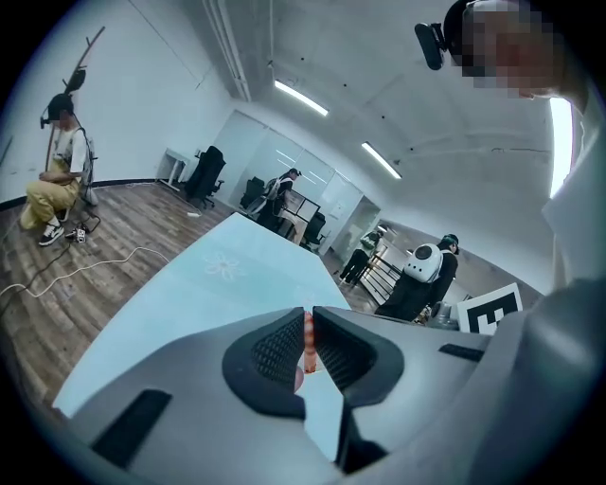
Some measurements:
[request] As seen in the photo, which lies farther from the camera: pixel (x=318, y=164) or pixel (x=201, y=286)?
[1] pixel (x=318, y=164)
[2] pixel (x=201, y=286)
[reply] 1
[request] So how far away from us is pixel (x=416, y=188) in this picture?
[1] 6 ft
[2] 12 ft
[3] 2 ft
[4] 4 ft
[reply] 2
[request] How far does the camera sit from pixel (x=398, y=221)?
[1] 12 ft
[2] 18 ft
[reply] 1
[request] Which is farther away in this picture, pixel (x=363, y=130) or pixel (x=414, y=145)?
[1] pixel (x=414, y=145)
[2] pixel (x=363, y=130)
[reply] 2
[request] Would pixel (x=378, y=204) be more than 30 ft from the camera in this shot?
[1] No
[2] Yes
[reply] 1
